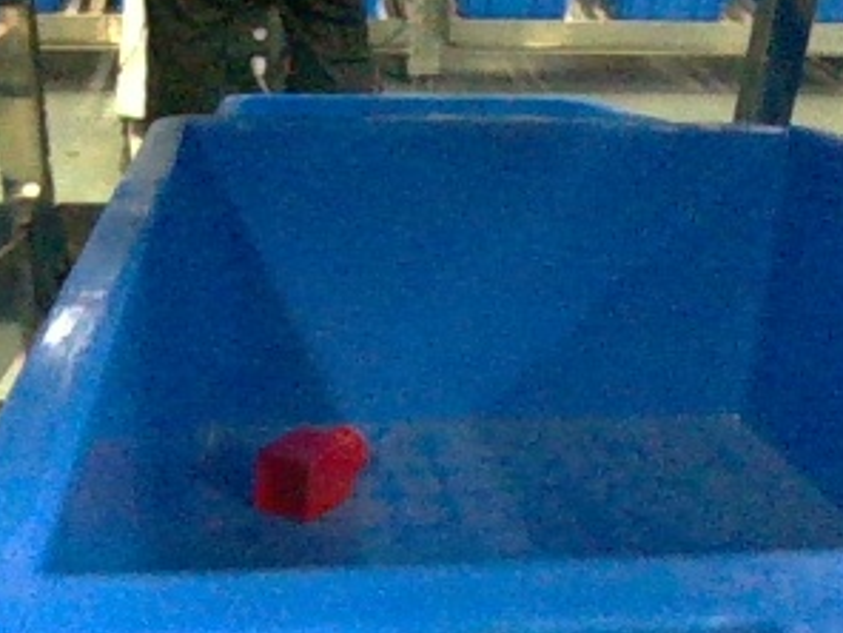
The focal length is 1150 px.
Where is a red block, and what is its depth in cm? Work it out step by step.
Pixel: (309, 469)
Opposite edges: (254, 474), (363, 474)
Size in the image = 363 - 254 = 109 px
Real size ≈ 5.5 cm
Distance from the camera = focal length · real size / size in the image = 1150 · 5.5 / 109 = 58.0 cm
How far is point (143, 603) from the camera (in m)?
0.159
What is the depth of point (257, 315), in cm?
62.1
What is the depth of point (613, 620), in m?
0.156
